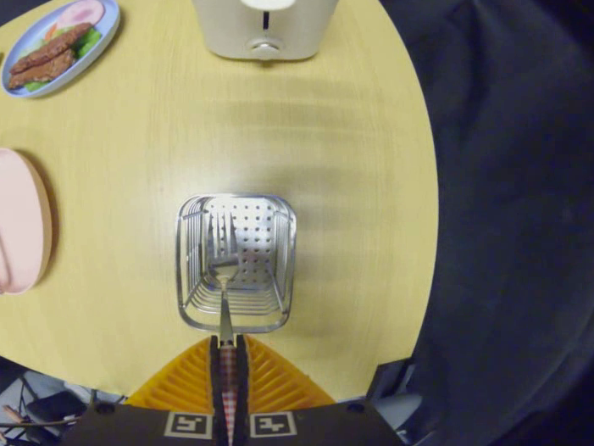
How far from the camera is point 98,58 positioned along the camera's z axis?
21.0 cm

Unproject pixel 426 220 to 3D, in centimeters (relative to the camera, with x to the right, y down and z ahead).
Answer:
(15.7, -0.3, 30.0)

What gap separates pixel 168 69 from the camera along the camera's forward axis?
23.4 cm

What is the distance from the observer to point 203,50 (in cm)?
23.8

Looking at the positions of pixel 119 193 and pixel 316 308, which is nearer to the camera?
pixel 119 193

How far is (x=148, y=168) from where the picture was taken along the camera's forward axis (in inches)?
9.62

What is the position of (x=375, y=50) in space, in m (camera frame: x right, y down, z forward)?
(0.118, -0.248, 0.271)

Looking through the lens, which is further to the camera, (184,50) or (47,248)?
(184,50)

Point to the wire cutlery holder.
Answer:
[280, 267]

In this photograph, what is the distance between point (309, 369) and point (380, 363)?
0.102 m

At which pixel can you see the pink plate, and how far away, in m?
(21, 219), 0.206 m

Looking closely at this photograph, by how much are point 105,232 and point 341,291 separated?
0.879 feet

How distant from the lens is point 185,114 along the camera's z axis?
245mm

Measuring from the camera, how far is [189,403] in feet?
0.226

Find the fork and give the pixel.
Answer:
(224, 288)

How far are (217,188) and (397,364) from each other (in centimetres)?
35.0

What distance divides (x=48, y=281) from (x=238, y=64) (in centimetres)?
37.9

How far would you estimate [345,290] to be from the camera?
29.1 centimetres

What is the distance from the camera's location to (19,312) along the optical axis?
0.212 m
